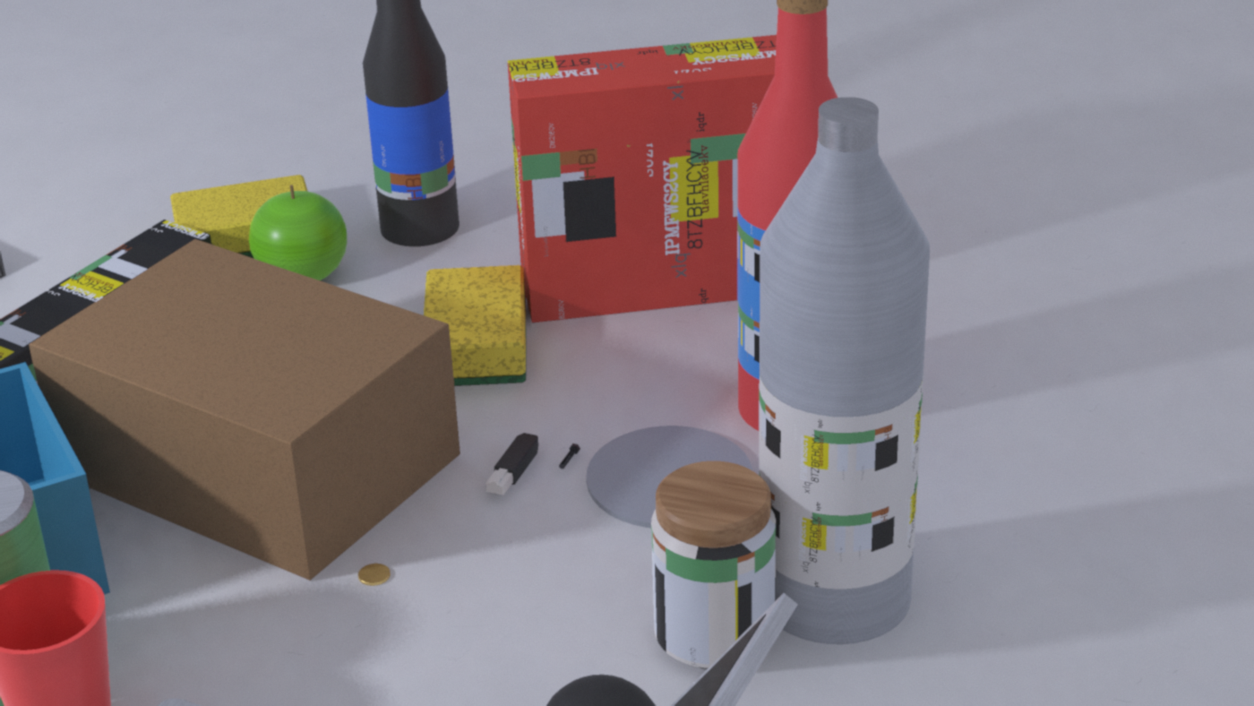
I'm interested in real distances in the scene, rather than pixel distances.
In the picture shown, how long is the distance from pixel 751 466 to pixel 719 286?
203 millimetres

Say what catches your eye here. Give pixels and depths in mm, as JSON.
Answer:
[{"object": "sponge", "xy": [481, 321], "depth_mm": 1439}]

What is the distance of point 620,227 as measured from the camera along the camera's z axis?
1464 millimetres

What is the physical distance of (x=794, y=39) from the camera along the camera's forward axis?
4.077 feet

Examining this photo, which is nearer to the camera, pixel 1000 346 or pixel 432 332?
pixel 432 332

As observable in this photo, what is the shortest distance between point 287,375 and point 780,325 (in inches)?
12.79

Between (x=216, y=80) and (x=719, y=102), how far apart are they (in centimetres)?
59.4

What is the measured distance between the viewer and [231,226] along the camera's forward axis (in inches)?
61.59

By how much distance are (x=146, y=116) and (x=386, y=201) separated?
319 millimetres

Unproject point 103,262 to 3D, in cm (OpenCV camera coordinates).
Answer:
(-36.8, -6.3, 150.2)

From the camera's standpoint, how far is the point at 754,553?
114.2 cm

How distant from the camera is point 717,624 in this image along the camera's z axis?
1160 mm

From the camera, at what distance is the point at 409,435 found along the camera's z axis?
1308 mm

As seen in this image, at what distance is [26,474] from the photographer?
1344 millimetres

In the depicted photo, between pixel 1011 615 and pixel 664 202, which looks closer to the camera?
pixel 1011 615

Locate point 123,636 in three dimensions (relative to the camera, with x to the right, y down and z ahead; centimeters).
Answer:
(-28.9, 16.2, 122.4)

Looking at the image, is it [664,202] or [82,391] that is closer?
[82,391]

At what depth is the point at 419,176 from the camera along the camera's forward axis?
1559 millimetres
